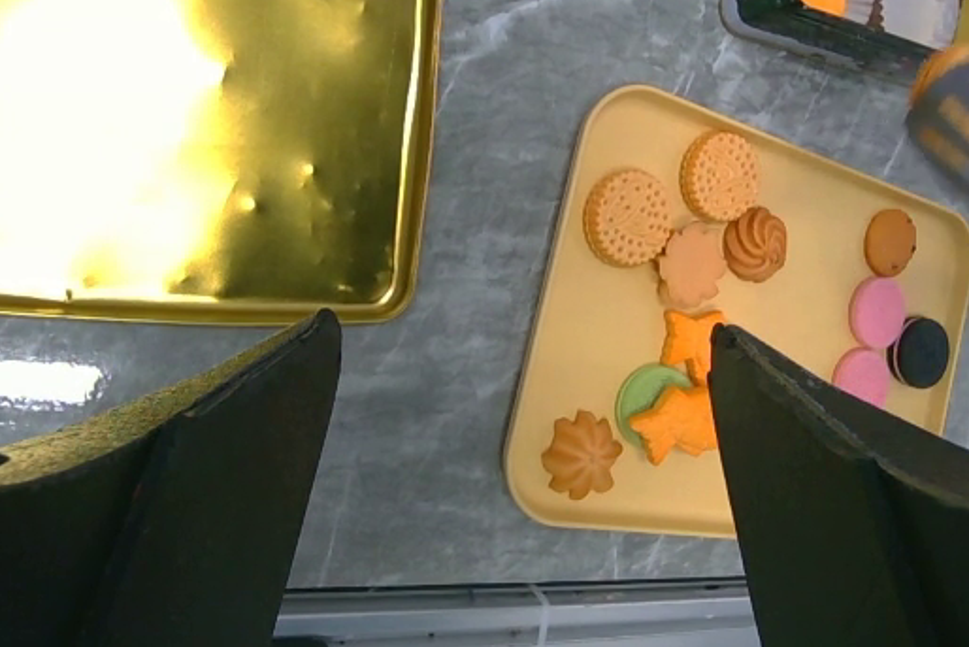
Query: Which side should the gripper move toward to increase its distance from the orange cookie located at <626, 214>?
Result: left
Query: Seen in the photo, is the orange cookie positioned left or right of the yellow tray located at <197, 34>?
Result: right
Query: Which way in the image, up or down, should the robot move the orange cookie to put it at the yellow tray located at <197, 34>?
Result: up
